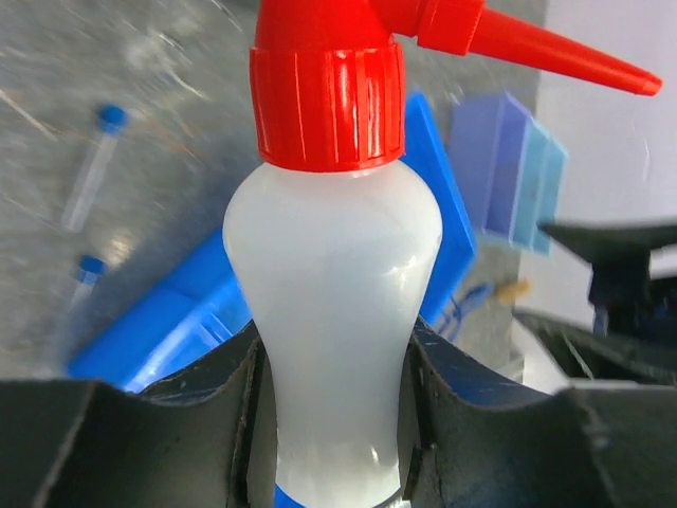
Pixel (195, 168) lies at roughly 0.316 m from the camera.
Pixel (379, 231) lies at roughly 0.084 m from the camera.
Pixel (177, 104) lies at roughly 0.301 m from the camera.
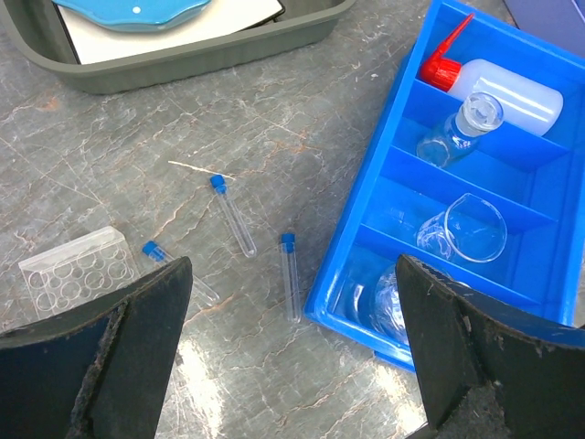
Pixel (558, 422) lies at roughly 0.062 m from the camera.
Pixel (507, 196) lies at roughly 0.399 m from the camera.
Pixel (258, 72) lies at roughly 0.403 m from the camera.
